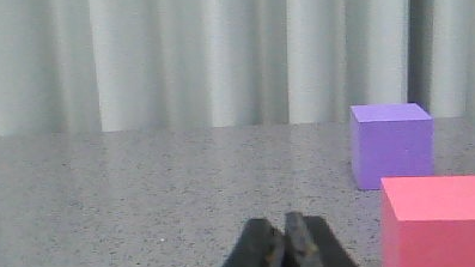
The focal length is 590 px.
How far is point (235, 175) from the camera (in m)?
0.547
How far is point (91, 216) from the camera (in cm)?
46.6
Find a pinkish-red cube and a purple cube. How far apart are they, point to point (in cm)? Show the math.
Pinkish-red cube: at (452, 232), depth ≈ 28.6 cm
Purple cube: at (391, 134), depth ≈ 48.1 cm
Difference across the image ≈ 4.4 cm
Depth difference = 48.1 - 28.6 = 19.5 cm
Distance = sqrt(difference across the image^2 + depth difference^2) = sqrt(4.4^2 + 19.5^2) = 20.0 cm
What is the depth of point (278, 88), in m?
0.744
